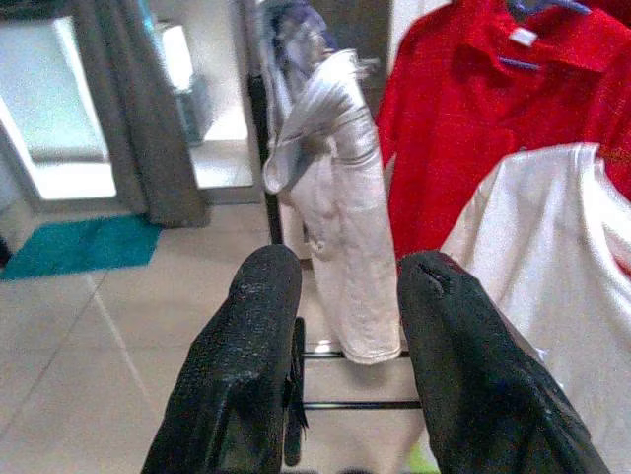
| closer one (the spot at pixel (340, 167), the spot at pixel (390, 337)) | the spot at pixel (340, 167) |
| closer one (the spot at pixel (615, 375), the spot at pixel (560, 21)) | the spot at pixel (615, 375) |
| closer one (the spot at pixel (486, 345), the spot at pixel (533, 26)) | the spot at pixel (486, 345) |
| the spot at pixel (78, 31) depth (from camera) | 1.074 m |
